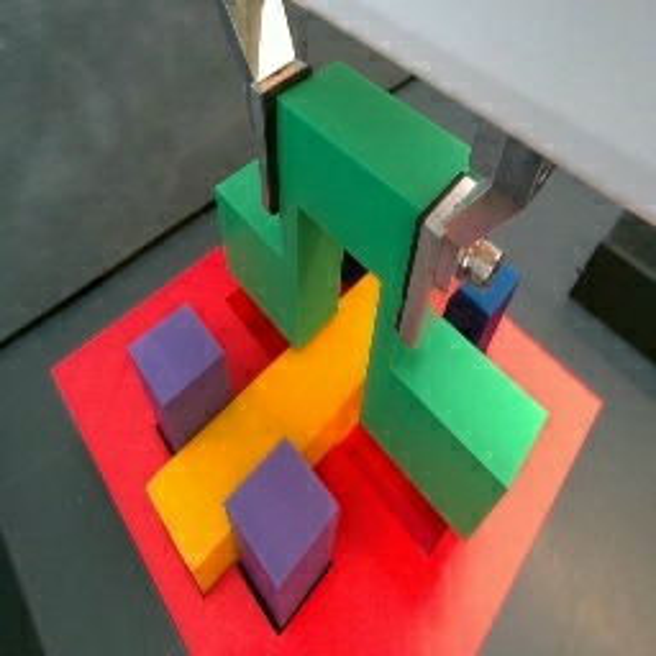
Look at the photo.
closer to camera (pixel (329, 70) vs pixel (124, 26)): pixel (329, 70)
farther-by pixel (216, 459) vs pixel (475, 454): 3.9 cm
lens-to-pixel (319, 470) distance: 20.9 cm
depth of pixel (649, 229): 35.5 cm
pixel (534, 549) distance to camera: 24.7 cm
